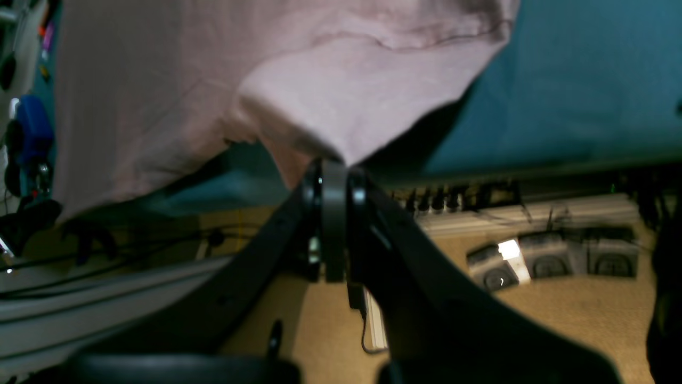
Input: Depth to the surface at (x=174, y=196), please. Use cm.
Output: Estimated at 33.0 centimetres.
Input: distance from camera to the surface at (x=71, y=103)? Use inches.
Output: About 17.0 inches.
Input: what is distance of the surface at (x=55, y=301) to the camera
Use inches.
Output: The surface at (x=55, y=301) sits about 12.1 inches away.
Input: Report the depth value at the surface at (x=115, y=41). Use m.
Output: Roughly 0.375 metres from the viewpoint.
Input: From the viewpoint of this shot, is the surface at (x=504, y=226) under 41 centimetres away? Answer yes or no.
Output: No
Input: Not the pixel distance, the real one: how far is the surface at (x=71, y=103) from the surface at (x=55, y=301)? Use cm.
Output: 29.6 centimetres
